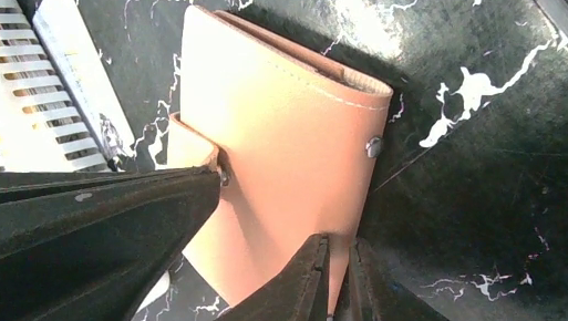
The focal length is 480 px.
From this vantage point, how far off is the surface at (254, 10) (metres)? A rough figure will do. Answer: Maybe 0.16 m.
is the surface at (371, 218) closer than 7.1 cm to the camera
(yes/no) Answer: no
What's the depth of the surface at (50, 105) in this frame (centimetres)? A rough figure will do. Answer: It's about 26 cm away.
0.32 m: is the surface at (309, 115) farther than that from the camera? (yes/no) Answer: no
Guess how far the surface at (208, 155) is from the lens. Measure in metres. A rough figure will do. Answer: The surface at (208, 155) sits about 0.17 m away.
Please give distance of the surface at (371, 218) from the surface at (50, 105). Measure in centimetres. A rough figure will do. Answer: About 19 cm.
